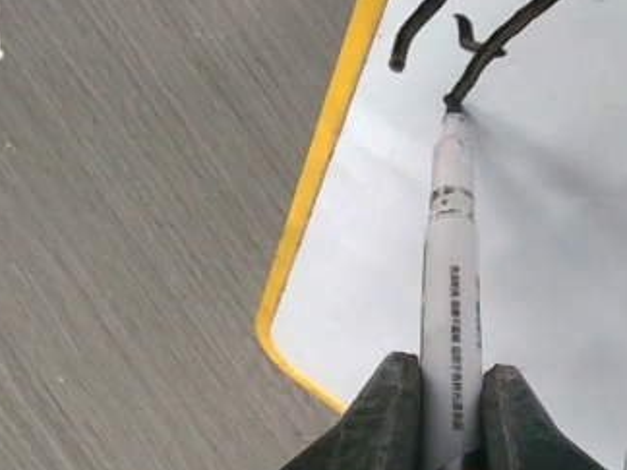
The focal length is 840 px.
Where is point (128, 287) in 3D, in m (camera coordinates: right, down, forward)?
(-0.069, 0.021, 0.339)

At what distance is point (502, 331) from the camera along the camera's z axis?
0.213 m

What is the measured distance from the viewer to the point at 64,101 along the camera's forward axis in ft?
1.124

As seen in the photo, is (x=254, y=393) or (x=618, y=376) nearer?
(x=618, y=376)

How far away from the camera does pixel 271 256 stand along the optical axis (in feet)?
1.069

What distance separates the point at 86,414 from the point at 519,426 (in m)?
0.269

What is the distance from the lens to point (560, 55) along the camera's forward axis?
0.482 feet

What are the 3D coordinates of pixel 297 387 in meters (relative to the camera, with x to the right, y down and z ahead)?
(-0.005, 0.059, 0.326)

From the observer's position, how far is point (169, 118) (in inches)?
13.14

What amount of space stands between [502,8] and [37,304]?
252 mm

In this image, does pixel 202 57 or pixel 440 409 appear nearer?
pixel 440 409

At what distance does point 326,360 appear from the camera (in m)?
0.285

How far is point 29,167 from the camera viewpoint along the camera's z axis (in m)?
0.347

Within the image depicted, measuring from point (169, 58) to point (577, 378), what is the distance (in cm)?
20.2

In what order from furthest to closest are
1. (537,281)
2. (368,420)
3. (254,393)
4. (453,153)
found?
(254,393), (537,281), (453,153), (368,420)

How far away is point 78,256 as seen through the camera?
1.126 feet

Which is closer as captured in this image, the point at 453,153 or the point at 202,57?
the point at 453,153

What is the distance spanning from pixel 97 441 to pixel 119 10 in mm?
166

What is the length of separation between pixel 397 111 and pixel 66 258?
0.198 m

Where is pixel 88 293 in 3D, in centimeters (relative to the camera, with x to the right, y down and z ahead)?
(-8.5, 2.3, 34.3)

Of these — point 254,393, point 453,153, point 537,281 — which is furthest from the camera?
point 254,393

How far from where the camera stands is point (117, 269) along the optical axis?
34.0 centimetres

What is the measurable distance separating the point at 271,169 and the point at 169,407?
10.1cm
